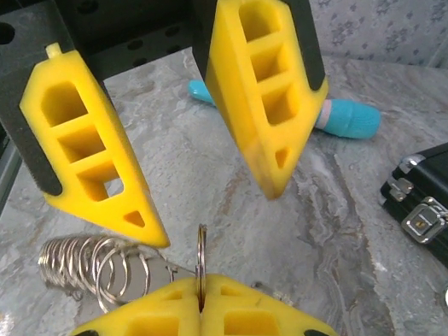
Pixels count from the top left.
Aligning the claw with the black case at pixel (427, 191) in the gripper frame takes 8 in to the right and 3 in down.
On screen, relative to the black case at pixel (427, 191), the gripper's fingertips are lower.
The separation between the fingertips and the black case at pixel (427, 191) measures 11 in.
